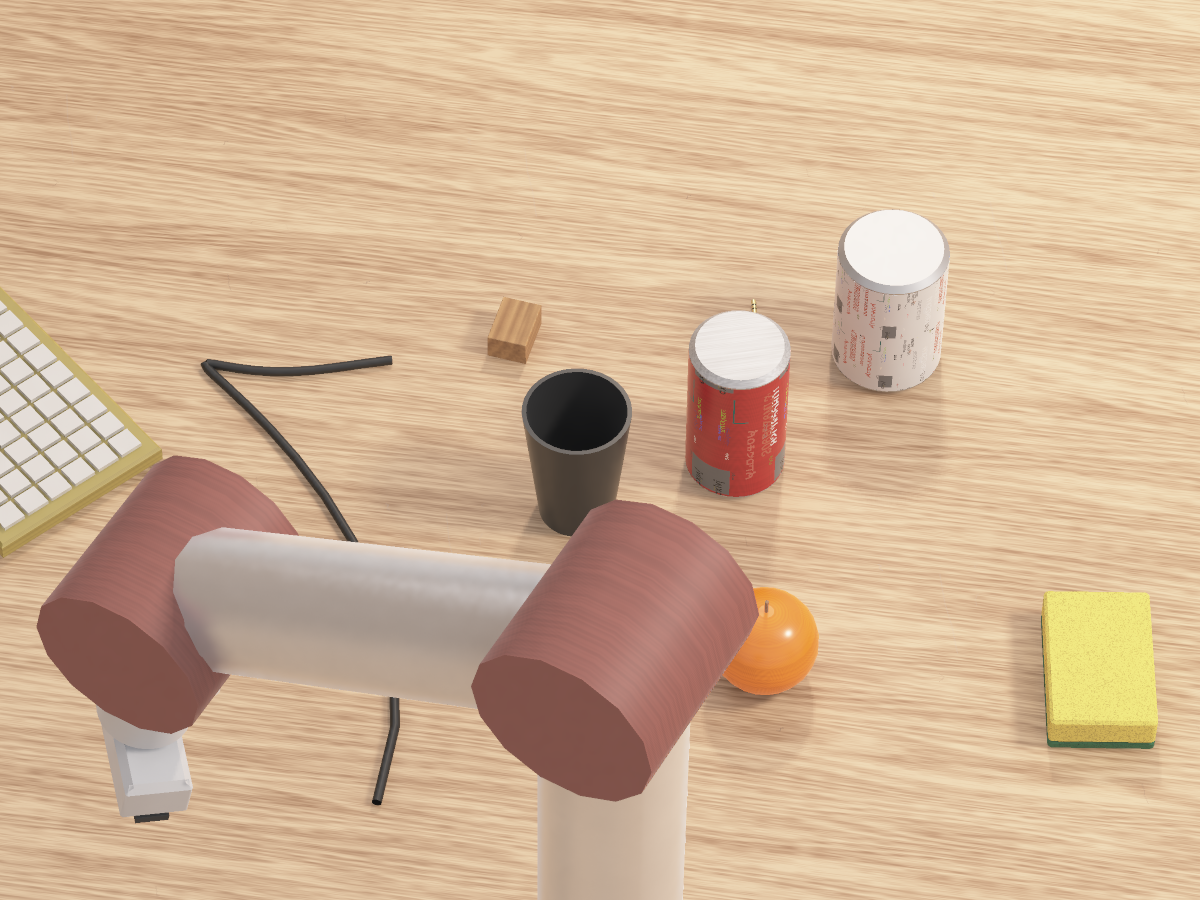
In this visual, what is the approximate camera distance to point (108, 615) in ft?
8.95

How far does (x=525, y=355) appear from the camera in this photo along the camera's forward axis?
11.039ft

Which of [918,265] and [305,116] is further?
[305,116]

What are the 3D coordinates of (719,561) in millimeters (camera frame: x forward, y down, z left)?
(2564, 57, -61)

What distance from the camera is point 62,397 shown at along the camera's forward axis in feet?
10.94

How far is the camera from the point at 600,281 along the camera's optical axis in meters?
3.42

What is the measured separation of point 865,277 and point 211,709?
1.685 ft

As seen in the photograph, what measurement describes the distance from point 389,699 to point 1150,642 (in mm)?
489

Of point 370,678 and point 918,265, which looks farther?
point 918,265

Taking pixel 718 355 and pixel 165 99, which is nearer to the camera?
pixel 718 355

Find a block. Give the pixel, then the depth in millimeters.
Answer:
(514, 330), 3365 millimeters

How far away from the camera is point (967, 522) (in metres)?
3.29

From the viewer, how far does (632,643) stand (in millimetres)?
2524

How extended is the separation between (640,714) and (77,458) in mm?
876

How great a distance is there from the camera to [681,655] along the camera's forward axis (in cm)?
254.0

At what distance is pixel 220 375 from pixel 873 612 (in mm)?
474

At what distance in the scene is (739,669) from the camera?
316.6 centimetres

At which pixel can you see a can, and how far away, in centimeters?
(890, 300), 327.9 centimeters

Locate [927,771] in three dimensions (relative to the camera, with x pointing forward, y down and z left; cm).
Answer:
(316.7, 20.4, -20.8)
